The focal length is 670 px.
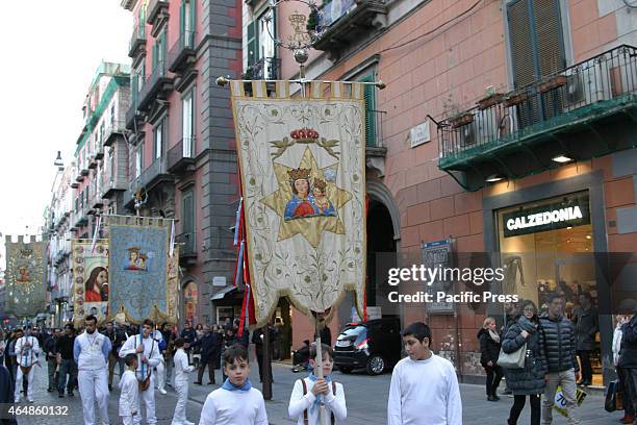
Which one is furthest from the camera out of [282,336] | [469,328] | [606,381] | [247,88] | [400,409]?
[282,336]

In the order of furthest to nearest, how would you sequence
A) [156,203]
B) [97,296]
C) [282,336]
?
[156,203]
[282,336]
[97,296]

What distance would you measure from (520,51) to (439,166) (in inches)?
119

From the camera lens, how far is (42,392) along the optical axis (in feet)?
61.1

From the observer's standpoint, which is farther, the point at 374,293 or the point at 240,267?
the point at 374,293

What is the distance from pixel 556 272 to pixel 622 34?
15.0ft

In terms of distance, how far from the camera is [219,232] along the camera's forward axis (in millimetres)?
27859

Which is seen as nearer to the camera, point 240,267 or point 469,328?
point 240,267

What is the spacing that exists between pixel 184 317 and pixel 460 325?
18462mm

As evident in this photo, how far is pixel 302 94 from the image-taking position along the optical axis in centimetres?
741

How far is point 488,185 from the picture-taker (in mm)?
14852

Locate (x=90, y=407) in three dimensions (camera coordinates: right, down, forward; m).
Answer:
(-3.57, 3.05, 10.46)

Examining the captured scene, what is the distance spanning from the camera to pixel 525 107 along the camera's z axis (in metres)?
13.5

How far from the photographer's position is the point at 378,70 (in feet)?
61.7

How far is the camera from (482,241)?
49.1 ft

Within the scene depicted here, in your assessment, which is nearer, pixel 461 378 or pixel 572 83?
pixel 572 83

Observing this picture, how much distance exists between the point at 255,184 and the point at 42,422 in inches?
303

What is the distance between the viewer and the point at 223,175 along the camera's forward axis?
28.1 m

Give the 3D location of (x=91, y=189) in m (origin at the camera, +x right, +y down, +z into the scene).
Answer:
(-20.17, -2.08, 59.31)

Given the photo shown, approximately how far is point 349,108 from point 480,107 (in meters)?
7.75

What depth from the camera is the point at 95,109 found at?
6050cm

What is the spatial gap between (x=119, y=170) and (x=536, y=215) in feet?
124

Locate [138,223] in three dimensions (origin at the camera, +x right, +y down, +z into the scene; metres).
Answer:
(-4.58, 0.28, 17.05)
